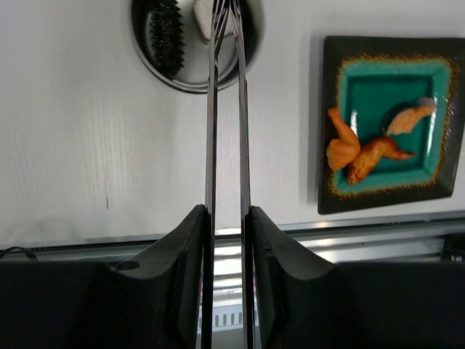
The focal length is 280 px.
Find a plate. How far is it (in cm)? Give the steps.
Position in the image: (372, 74)
Edges: (390, 204), (393, 38)
Size in the image = √((393 − 390)² + (204 − 38)²) = 166 px
Actual size ≈ 20.4 cm
Depth = focal length × actual size / size in the image = 280 × 20.4 / 166 = 34.4 cm
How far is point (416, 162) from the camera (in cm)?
38.0
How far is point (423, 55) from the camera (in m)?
0.34
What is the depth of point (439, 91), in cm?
35.8
